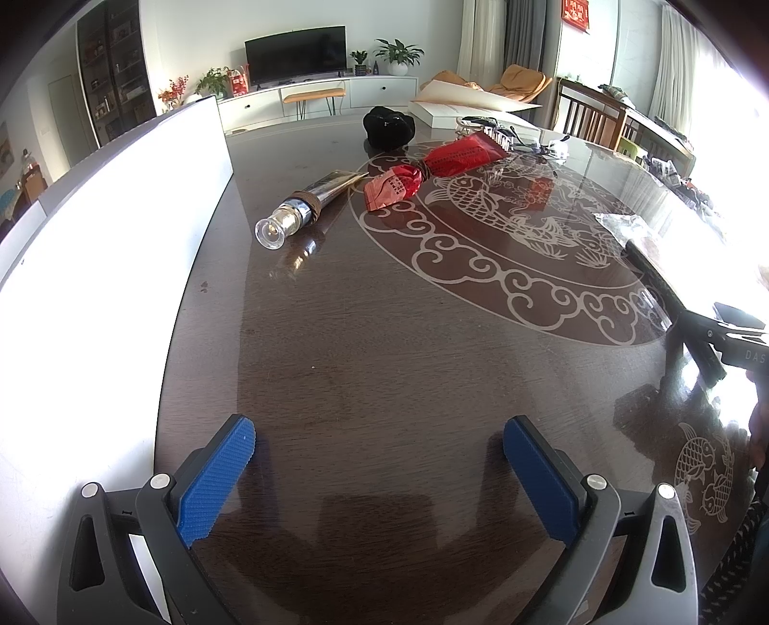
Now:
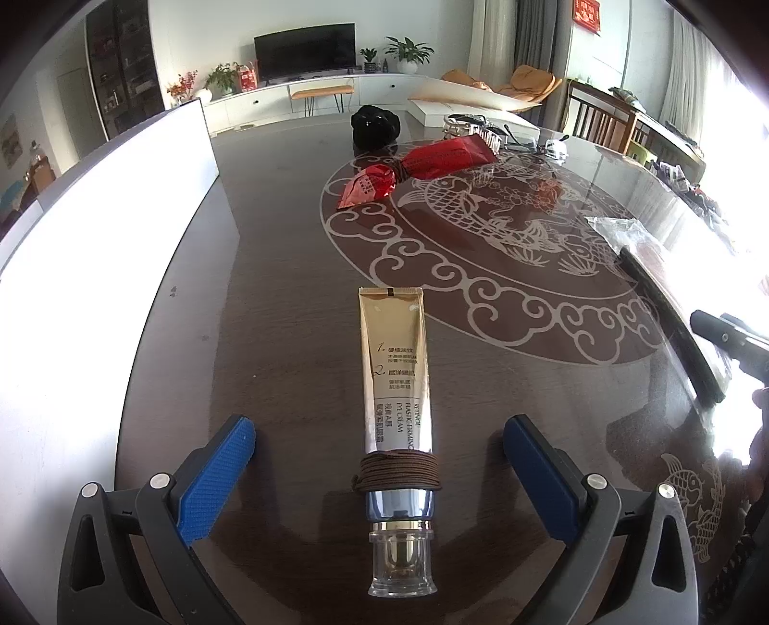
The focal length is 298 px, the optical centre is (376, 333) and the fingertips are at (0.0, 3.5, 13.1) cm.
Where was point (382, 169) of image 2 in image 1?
[409, 170]
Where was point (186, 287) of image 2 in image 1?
[217, 282]
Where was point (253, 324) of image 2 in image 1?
[300, 316]
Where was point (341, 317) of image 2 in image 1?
[392, 307]
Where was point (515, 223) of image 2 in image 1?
[533, 220]
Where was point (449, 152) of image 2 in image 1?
[471, 153]
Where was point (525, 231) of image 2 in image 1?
[542, 227]
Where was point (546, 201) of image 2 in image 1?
[555, 199]
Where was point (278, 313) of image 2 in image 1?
[327, 304]
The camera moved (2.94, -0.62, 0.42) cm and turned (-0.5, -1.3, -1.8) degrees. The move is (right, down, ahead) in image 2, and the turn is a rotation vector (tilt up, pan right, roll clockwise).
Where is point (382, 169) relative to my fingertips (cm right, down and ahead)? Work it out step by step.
In image 1: (409, 170)
Lens distortion: too large to triangulate
Depth by eye ≈ 19.1 cm
Right of the camera ≈ 0.4 cm
Down from the camera ≈ -11.8 cm
Offset = (right, down, depth) - fingertips = (0.4, -11.8, 19.1) - (0.0, 3.5, 13.1) = (0.4, -15.3, 6.0) cm
Between the fingers? no
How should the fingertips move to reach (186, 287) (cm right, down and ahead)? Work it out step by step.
In image 1: (217, 282)
Lens distortion: too large to triangulate
Depth by eye ≈ 16.3 cm
Right of the camera ≈ -12.3 cm
Down from the camera ≈ -3.0 cm
Offset = (right, down, depth) - fingertips = (-12.3, -3.0, 16.3) - (0.0, 3.5, 13.1) = (-12.3, -6.5, 3.2) cm
Between the fingers? no
